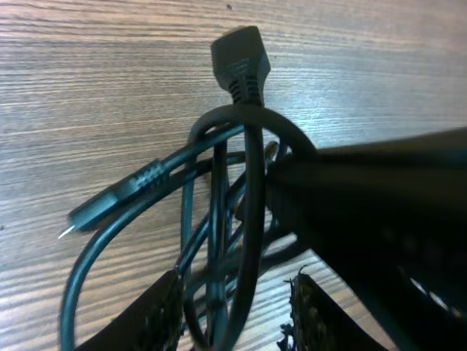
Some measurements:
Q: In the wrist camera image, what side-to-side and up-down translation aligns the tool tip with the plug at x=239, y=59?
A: right by 0 millimeters, then up by 60 millimeters
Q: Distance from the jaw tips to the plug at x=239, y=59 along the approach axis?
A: 43 millimeters
